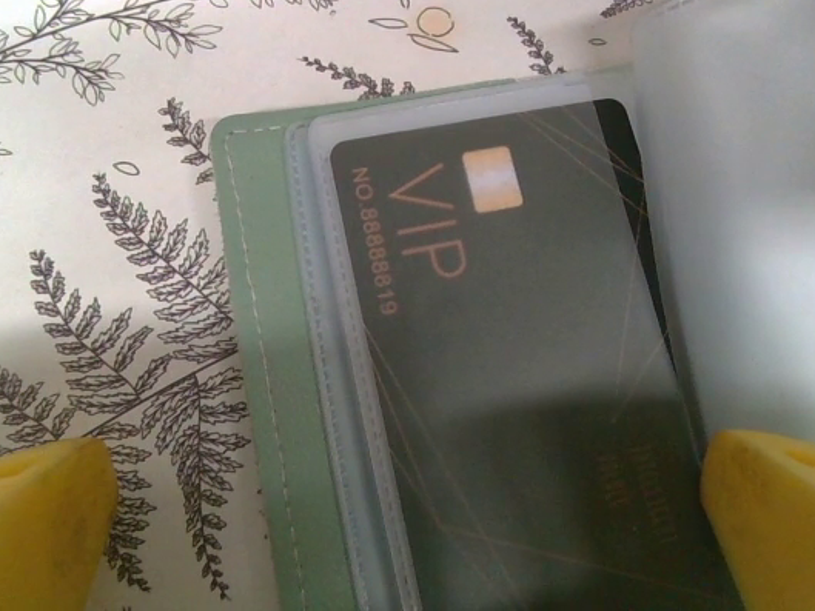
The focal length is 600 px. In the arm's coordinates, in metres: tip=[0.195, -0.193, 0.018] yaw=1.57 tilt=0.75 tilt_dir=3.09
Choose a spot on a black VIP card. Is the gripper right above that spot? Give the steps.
Black VIP card: pixel (518, 365)
Where the gripper would land: (411, 462)
Gap right in the image ≈ 0.017 m
Gap up in the image ≈ 0.015 m
Image right, in the arm's axes = (cos(yaw), sin(yaw)) = (cos(1.57), sin(1.57)) = (0.001, 1.000)
Image up, in the arm's axes = (-sin(yaw), cos(yaw)) = (-1.000, 0.001)
Move = gap right · image right + gap up · image up = 0.017 · (0.001, 1.000) + 0.015 · (-1.000, 0.001) = (-0.015, 0.017) m
Target = tip + move = (0.195, -0.193) + (-0.015, 0.017) = (0.180, -0.176) m
Length of the move = √((-0.015)² + 0.017²) = 0.023 m
Lined up (within 0.02 m)? 0.023 ≥ 0.02, so no
